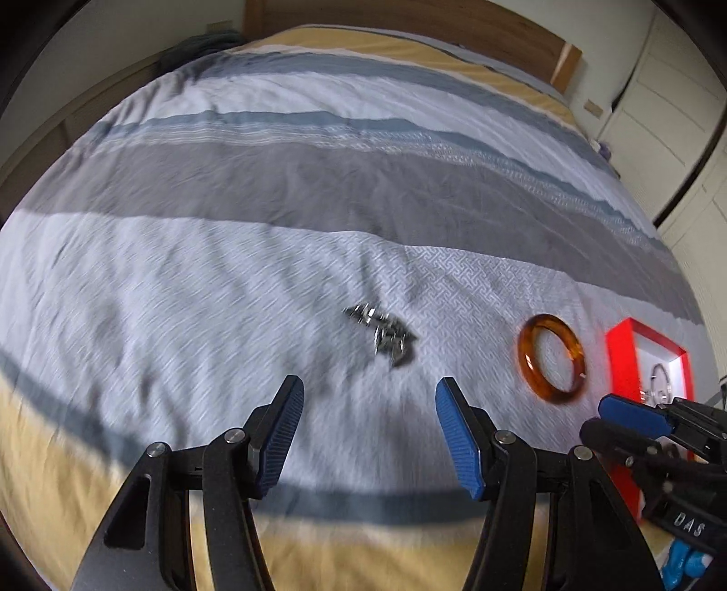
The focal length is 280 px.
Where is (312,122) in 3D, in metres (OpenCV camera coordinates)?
(-0.081, -0.267, 0.330)

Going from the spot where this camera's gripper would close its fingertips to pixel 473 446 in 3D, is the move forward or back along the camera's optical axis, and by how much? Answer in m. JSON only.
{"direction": "back", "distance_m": 0.055}

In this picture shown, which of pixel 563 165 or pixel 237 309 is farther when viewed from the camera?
pixel 563 165

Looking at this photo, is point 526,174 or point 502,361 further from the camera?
point 526,174

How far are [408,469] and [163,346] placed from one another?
0.173 meters

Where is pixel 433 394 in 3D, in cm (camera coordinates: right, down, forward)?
(4.0, 5.3, 16.7)

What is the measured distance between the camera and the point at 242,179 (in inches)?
9.56

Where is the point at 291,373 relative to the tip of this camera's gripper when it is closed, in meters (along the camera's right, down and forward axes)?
(-0.046, 0.003, 0.028)

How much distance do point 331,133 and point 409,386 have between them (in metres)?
0.326

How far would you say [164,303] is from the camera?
0.162 meters

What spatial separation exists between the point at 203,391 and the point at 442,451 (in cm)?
14.8

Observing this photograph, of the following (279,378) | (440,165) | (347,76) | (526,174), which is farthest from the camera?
(347,76)

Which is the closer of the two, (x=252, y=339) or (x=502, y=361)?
(x=252, y=339)

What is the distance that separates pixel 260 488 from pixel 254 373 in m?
0.100

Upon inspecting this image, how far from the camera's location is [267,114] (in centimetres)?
33.2

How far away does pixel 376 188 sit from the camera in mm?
260

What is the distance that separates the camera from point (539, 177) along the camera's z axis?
1.209 ft

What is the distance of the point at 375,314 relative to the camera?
7.38 inches

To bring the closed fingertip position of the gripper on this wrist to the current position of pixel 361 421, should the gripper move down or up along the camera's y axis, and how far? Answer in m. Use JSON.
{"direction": "down", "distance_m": 0.029}

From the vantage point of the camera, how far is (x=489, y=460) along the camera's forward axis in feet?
0.226

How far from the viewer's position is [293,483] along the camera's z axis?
0.129 meters

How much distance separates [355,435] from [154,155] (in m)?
0.405

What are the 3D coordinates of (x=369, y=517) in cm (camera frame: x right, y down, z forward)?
(0.0, 11.6, 12.6)

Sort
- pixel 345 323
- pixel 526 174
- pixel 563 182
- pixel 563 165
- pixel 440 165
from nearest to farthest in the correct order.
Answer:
pixel 345 323 → pixel 440 165 → pixel 526 174 → pixel 563 182 → pixel 563 165

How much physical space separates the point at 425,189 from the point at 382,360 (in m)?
0.191

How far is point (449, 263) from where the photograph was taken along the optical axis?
0.222 metres

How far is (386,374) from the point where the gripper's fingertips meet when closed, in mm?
40
